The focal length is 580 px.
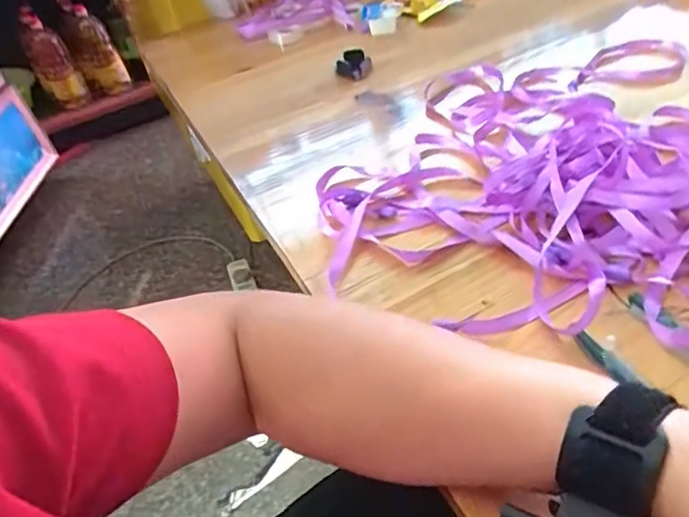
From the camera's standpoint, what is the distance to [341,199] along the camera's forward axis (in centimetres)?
46.2

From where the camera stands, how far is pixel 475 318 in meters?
0.36

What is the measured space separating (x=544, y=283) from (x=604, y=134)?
14.4cm

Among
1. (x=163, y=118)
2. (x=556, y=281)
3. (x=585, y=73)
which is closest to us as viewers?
(x=556, y=281)

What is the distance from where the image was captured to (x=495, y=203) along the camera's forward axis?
16.97 inches

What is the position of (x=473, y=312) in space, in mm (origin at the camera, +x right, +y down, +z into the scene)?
(84, 35, 368)

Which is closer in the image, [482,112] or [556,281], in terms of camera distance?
[556,281]

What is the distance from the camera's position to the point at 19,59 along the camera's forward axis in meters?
2.45

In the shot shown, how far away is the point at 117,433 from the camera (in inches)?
9.85

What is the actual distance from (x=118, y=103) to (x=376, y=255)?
1.97 meters

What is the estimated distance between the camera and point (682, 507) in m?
0.18

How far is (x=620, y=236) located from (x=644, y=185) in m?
0.04

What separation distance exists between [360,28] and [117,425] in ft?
1.88

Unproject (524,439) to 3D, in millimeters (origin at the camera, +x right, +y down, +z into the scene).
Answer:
(78, 78, 243)

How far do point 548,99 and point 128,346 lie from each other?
39.8cm

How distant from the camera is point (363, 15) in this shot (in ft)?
2.27

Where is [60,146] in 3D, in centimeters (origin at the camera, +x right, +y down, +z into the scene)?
(-114.7, -45.4, 242.7)

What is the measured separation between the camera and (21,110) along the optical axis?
89.14 inches

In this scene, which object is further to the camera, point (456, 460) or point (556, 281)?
point (556, 281)

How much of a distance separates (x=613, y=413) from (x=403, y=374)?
92mm

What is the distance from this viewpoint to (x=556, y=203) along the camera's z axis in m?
0.40

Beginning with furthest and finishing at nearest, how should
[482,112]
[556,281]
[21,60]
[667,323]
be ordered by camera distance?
[21,60]
[482,112]
[556,281]
[667,323]

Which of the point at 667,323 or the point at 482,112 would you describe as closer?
the point at 667,323
